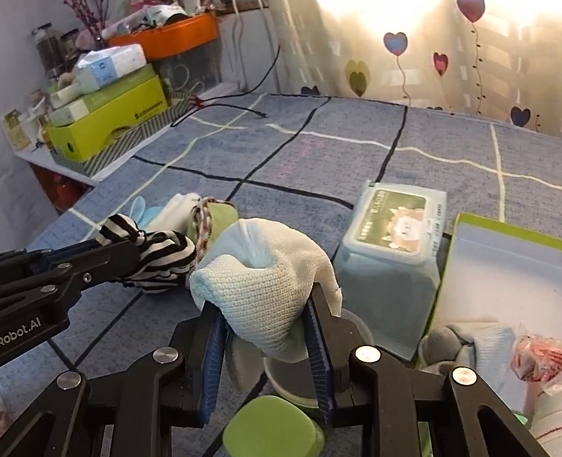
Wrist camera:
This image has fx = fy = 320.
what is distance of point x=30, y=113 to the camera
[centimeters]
82 centimeters

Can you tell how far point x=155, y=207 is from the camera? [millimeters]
398 millimeters

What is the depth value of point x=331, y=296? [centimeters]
12 centimeters

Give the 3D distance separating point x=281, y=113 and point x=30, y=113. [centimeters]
92 centimeters

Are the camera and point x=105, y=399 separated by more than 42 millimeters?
Yes

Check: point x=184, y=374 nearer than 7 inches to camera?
Yes

